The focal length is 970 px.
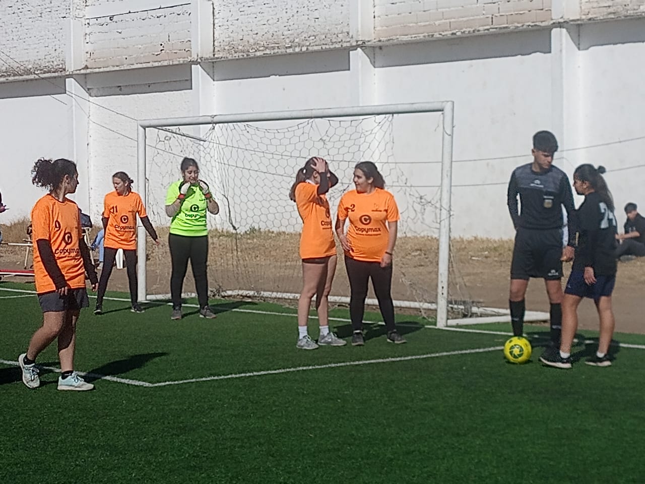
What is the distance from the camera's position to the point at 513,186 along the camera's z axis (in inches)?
368

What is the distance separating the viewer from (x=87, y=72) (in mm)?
27766

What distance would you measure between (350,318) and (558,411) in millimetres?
4142

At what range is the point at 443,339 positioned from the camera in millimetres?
10812

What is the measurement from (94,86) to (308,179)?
20.0 m

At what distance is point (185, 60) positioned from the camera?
83.7ft

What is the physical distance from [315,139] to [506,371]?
1231 centimetres

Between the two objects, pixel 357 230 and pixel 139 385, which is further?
pixel 357 230

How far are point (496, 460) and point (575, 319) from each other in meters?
3.13

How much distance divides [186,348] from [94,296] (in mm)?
5772

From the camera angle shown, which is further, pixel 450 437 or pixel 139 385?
pixel 139 385

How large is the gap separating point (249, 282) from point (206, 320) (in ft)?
12.2

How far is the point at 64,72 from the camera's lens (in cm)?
2842

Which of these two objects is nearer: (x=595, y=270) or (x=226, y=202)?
(x=595, y=270)

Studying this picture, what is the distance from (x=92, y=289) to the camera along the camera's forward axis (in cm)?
829

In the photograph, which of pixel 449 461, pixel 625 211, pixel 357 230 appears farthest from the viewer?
pixel 625 211

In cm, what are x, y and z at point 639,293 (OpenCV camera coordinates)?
(523, 84, 1598)

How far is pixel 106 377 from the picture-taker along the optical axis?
8516mm

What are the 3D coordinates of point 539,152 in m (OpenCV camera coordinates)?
(2.06, -0.85, 9.18)

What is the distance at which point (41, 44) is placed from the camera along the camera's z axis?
95.7 ft

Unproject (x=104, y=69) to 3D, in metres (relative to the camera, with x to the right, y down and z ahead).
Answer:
(-6.16, -4.87, 27.34)

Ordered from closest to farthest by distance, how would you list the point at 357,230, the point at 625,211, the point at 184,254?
the point at 357,230
the point at 184,254
the point at 625,211

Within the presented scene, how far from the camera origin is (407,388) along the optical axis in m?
7.95
